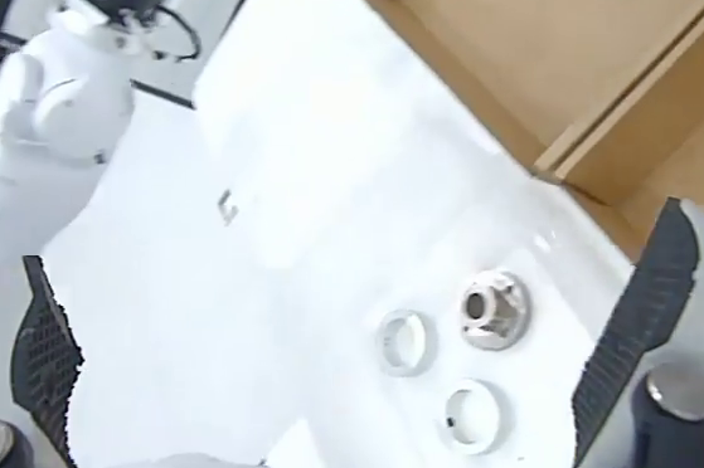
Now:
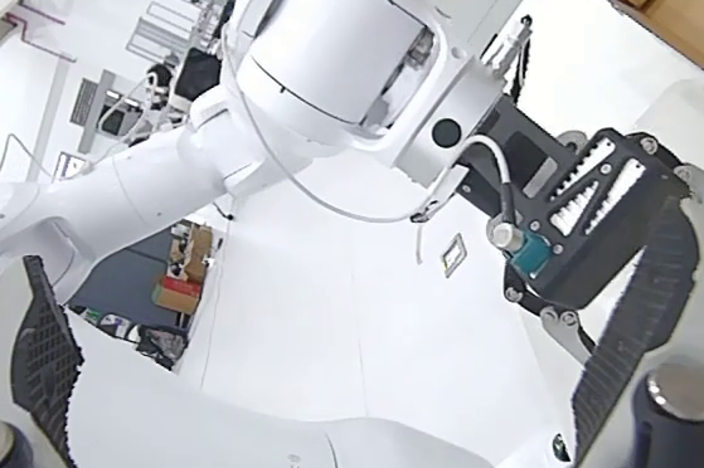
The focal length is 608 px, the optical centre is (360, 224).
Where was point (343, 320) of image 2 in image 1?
[125, 272]
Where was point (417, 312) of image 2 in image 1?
[204, 260]
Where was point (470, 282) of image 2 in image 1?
[256, 226]
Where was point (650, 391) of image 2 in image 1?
on the gripper
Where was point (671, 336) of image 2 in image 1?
on the gripper
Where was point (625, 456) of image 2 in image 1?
on the gripper
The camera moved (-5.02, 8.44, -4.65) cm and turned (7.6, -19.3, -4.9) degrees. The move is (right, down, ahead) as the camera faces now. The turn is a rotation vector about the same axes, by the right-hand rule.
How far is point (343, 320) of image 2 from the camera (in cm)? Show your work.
In image 1: (125, 272)
Lens distortion: small
Corrected for the turn = (125, 272) rotated by (-7.6, 19.3, 4.9) degrees = (332, 338)
Shift in y = 338 - 320 = 18 px
Pixels from centre = 338 - 224 = 114 px
Depth = (focal length * move down - pixels from centre * move ahead) / shift = (608 * 8.44 - 114 * (-4.65)) / 18 = (5131.52 - (-530.1)) / 18 = 5661.62 / 18 = 314.5 cm
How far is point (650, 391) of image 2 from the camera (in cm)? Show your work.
In image 1: it moves with the camera, so can't triangulate
Depth ~ 7.3 cm
